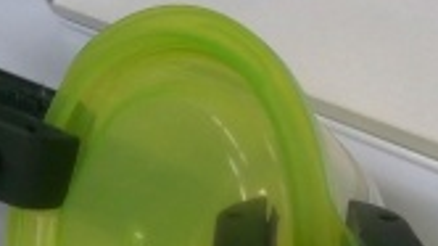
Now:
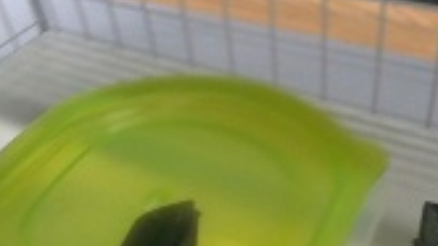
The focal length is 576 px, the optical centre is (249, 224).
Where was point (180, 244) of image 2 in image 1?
on the gripper
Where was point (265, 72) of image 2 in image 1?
out of view
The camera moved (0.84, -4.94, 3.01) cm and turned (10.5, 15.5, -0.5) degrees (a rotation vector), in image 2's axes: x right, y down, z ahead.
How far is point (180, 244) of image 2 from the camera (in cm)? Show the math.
Match in image 1: it moves with the camera, so can't triangulate
Depth by eye ≈ 8.4 cm
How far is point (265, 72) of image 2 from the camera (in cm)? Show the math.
Match in image 1: out of view, so can't triangulate
Depth by eye ≈ 28.9 cm
